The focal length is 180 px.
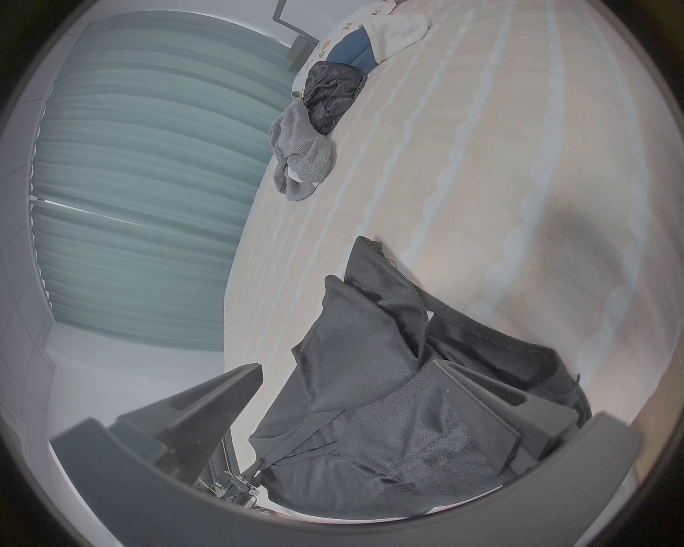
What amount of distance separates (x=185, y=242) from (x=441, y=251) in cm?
184.2

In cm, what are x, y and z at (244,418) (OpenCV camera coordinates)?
(-33.0, 48.9, 48.1)

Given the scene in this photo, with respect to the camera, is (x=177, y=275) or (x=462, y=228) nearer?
(x=462, y=228)

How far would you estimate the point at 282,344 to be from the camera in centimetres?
32.3

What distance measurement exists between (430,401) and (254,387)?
0.113 m

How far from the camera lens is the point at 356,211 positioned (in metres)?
0.226

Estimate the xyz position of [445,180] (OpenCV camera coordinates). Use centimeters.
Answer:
(9.1, -8.2, 13.8)

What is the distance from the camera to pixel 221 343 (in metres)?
2.070

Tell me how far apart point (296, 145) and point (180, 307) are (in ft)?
6.885

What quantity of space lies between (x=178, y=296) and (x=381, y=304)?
212.0 cm

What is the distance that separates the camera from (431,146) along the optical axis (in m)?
0.152

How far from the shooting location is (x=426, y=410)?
0.341 feet

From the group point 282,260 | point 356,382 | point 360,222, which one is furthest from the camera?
point 282,260

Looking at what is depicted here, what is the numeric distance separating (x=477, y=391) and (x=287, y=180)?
0.460m

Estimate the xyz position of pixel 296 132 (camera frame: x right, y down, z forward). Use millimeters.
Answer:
(-84, -263, 287)

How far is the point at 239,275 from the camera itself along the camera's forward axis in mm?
884

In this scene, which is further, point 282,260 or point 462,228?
point 282,260

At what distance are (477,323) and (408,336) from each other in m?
0.050

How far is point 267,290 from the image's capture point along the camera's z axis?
1.442ft

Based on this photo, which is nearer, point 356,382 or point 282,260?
point 356,382

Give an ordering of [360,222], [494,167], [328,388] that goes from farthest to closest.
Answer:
[360,222]
[328,388]
[494,167]

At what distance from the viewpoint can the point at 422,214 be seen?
6.02 inches

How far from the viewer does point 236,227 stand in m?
1.448
